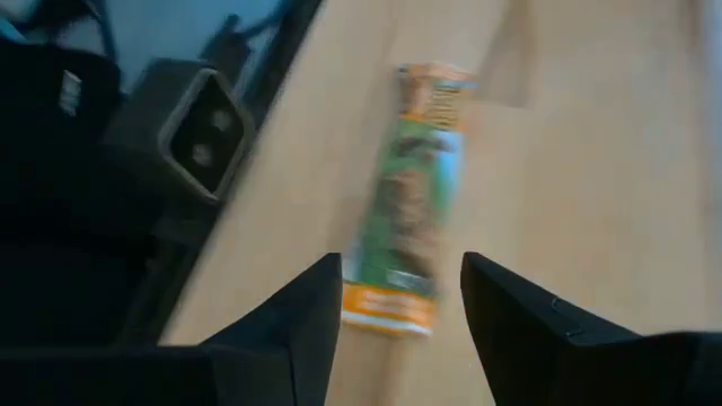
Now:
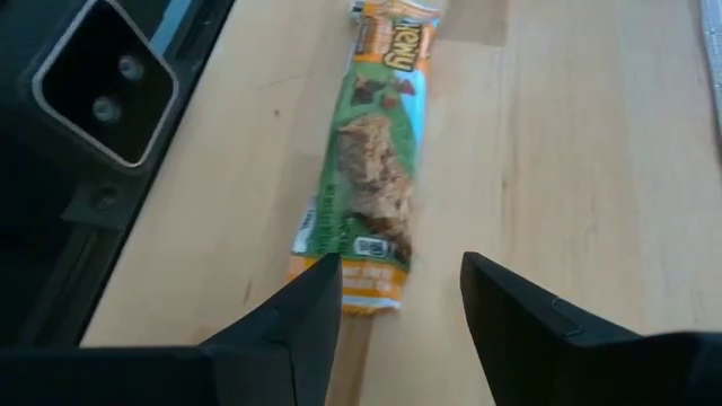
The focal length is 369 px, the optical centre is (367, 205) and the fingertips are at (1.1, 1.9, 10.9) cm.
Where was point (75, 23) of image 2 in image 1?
[190, 93]
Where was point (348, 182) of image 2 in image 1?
[386, 223]
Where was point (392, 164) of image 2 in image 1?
[426, 210]
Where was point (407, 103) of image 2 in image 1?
[443, 158]
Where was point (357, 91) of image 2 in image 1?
[399, 147]
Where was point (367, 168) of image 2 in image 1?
[404, 212]
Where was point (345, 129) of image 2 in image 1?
[387, 178]
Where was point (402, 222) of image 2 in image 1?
[431, 260]
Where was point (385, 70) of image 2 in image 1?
[424, 129]
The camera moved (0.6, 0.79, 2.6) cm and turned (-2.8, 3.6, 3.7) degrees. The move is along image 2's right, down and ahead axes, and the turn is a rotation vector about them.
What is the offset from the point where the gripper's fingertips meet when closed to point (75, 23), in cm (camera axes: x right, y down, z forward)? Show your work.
In image 1: (190, 93)
Lens distortion: small
With the camera's turn undone = (190, 93) rotated by (2.8, -3.6, -3.7) degrees = (150, 82)
Parallax in x = 150 - 75 = 75 px
Pixels from centre = 150 - 367 = -217 px
Depth = (focal length * move right - pixels from centre * move ahead) / parallax = (369 * 0.6 - (-217) * 2.6) / 75 = (221.4 - (-564.2)) / 75 = 785.6 / 75 = 10.5 cm
Right of the camera ~ -8.5 cm
Down from the camera ~ -5.3 cm
From the fingertips = (right, down, depth) - fingertips = (-8.5, -5.3, 10.5) - (1.1, 1.9, 10.9) = (-9.6, -7.2, -0.4) cm
Between the fingers? no
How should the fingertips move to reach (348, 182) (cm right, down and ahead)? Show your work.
In image 1: (386, 223)
Lens distortion: small
With the camera's turn undone = (386, 223) rotated by (2.8, -3.6, -3.7) degrees = (363, 204)
Parallax in y = 204 - 182 = 22 px
Pixels from centre = 204 - 205 = -1 px
Depth = (focal length * move down - pixels from centre * move ahead) / parallax = (369 * 0.79 - (-1) * 2.6) / 22 = (291.51 - (-2.6)) / 22 = 294.11 / 22 = 13.4 cm
Right of the camera = (x - centre x) * depth / focal length = (348 - 367) * 13.4 / 369 = -0.7 cm
Down from the camera = (y - centre y) * depth / focal length = (182 - 205) * 13.4 / 369 = -0.8 cm
From the fingertips = (right, down, depth) - fingertips = (-0.7, -0.8, 13.4) - (1.1, 1.9, 10.9) = (-1.8, -2.7, 2.5) cm
Between the fingers? no
